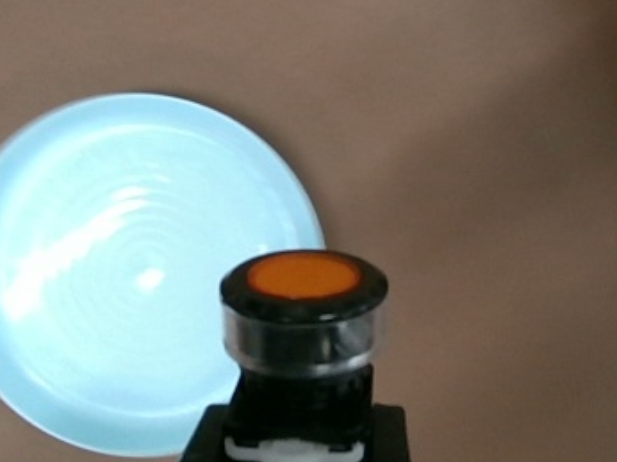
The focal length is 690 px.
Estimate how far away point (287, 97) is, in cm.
36.5
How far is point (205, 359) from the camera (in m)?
0.365
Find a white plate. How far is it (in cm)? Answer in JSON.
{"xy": [98, 234], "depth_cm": 35.2}
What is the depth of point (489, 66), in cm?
37.6
